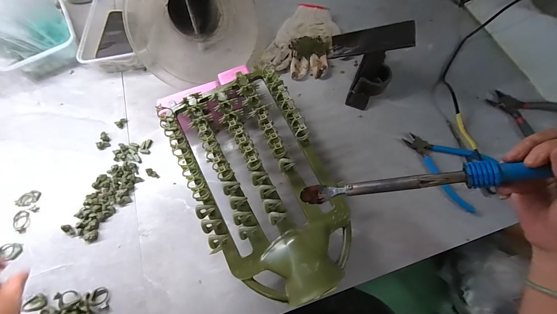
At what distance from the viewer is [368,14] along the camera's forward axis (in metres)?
0.629

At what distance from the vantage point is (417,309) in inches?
37.29

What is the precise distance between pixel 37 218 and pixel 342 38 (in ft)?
1.977

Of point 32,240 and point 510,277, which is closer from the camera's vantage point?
point 32,240

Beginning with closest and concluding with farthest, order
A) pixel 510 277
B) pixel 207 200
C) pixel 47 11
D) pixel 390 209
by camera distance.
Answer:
pixel 207 200
pixel 390 209
pixel 47 11
pixel 510 277

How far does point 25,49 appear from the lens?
48.7 centimetres

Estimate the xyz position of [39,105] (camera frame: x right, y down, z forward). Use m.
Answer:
(-0.480, -0.103, 0.514)

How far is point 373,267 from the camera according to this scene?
36.8 cm

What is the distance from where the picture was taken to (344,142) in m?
0.459

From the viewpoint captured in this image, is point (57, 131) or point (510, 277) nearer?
point (57, 131)

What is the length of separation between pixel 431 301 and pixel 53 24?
143.6cm

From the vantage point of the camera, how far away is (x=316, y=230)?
1.115ft

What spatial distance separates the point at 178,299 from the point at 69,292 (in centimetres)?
15.6

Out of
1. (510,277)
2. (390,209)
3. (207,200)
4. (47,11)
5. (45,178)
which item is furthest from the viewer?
(510,277)

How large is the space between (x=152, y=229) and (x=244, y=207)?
0.541ft

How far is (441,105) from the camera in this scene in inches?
18.89

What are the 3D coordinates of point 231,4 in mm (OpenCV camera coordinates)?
(-87, -280, 470)

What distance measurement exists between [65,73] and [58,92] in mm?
52

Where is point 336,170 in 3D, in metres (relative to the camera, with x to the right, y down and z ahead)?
(0.097, 0.022, 0.426)

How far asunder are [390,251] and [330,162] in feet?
0.528

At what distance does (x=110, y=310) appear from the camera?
1.181ft

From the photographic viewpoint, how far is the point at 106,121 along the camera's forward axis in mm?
492
